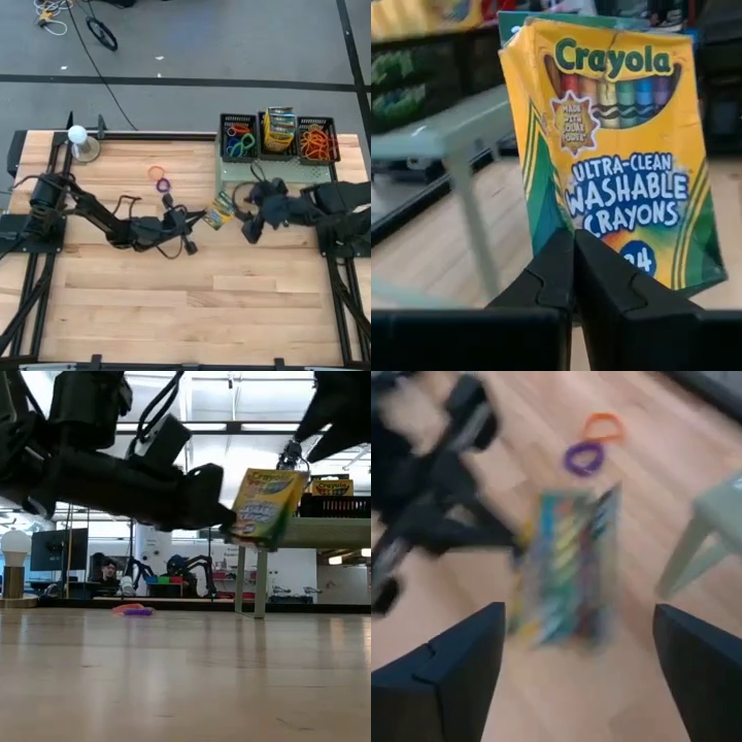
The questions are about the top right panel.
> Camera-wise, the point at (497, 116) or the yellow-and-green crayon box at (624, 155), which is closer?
Should be the yellow-and-green crayon box at (624, 155).
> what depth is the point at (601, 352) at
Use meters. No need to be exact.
The camera is 0.07 meters from the point at (601, 352).
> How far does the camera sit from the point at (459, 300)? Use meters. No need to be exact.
Its depth is about 0.28 meters.
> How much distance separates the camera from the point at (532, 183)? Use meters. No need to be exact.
0.11 meters.
